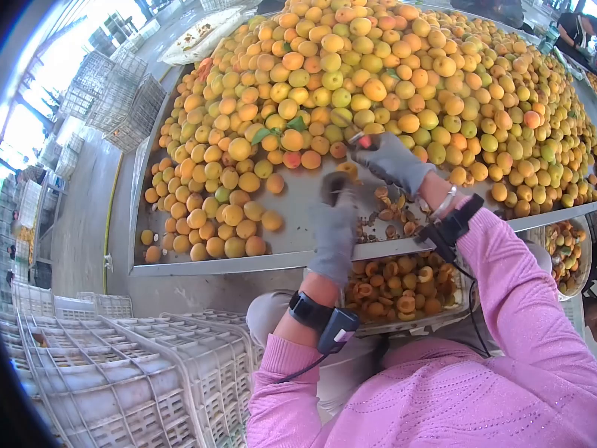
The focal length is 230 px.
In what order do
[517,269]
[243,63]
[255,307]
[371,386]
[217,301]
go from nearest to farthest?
[517,269] < [371,386] < [255,307] < [243,63] < [217,301]

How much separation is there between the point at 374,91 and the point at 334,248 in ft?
1.07

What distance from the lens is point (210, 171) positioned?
1.527ft

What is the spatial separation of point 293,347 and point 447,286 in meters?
0.54

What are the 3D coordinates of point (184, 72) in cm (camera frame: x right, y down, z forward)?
(-47.9, -58.8, 67.9)

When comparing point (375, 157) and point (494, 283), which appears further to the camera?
point (375, 157)

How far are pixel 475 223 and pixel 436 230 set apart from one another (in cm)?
6.8

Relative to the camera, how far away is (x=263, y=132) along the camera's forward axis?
0.45 metres

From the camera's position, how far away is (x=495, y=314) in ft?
0.65

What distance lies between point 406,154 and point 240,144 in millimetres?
329

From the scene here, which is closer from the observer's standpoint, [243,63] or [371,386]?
[371,386]

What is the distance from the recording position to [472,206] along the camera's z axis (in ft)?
0.80

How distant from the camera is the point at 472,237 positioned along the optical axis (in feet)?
0.78

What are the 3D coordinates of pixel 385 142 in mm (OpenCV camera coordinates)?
(134, -130, 326)

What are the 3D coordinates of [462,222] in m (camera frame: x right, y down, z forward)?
(0.219, -0.003, 0.250)

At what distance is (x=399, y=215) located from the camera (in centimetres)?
40.1

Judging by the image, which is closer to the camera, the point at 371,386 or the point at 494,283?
the point at 494,283

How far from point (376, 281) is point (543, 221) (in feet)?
1.51

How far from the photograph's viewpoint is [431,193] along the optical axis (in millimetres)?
283

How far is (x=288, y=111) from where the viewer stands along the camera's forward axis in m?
0.43

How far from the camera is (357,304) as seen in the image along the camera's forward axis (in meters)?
0.55

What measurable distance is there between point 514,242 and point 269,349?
373 mm

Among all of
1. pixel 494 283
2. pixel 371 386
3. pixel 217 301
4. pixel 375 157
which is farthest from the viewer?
pixel 217 301
